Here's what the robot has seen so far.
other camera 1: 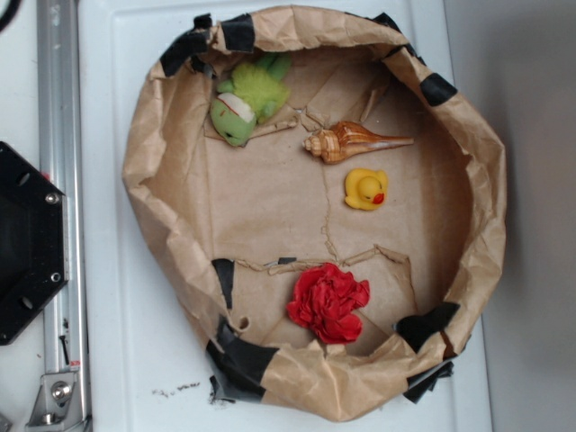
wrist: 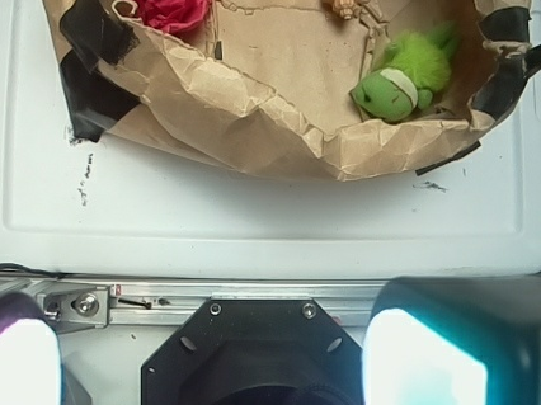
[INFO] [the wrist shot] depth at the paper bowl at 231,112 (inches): 7.1
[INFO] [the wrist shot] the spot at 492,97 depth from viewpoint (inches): 7.7
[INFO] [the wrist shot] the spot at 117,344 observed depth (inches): 11.4
